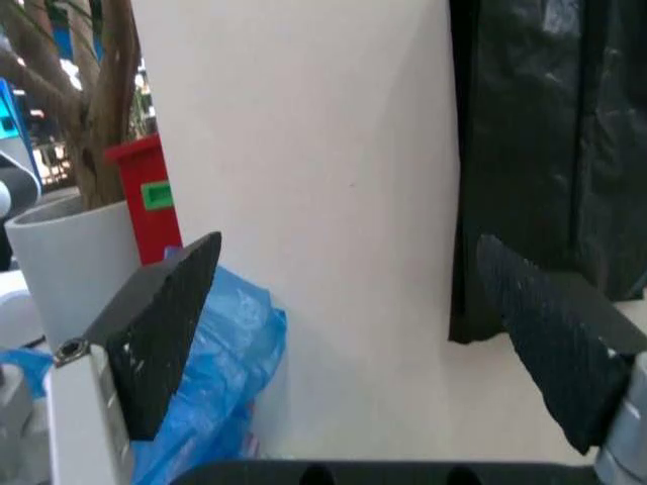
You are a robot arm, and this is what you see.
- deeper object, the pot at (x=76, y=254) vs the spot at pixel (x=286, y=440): the pot at (x=76, y=254)
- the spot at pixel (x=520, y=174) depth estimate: 16 inches
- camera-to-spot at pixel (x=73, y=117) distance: 31 inches
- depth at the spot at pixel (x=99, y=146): 32 inches
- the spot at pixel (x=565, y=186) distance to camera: 16 inches
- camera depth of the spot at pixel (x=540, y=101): 15 inches
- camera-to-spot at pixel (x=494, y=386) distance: 22 inches
